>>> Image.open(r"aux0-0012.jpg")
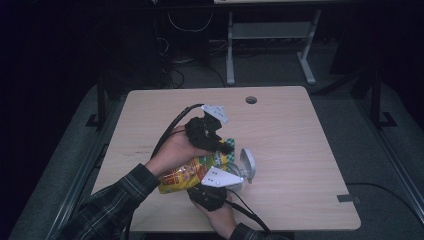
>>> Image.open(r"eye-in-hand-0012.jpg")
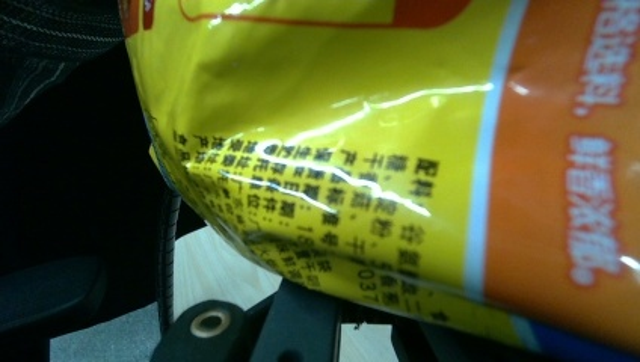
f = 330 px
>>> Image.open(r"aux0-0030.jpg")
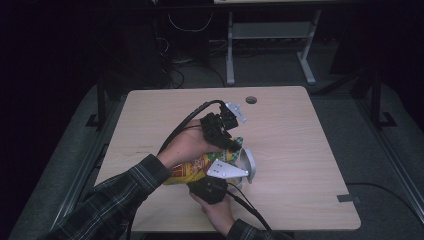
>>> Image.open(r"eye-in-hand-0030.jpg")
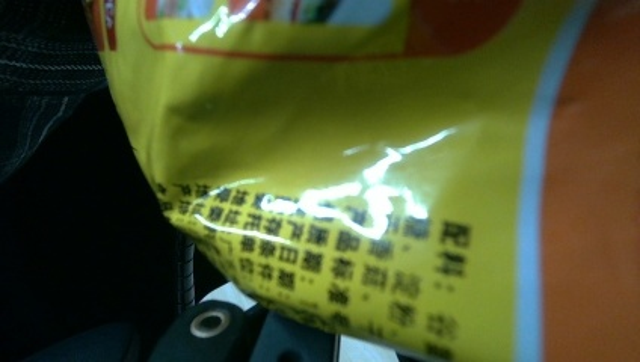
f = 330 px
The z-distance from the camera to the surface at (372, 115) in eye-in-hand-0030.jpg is 5.6 cm.
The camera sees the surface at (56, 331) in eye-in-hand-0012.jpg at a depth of 23.7 cm.
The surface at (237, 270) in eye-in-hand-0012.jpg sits 30.4 cm from the camera.
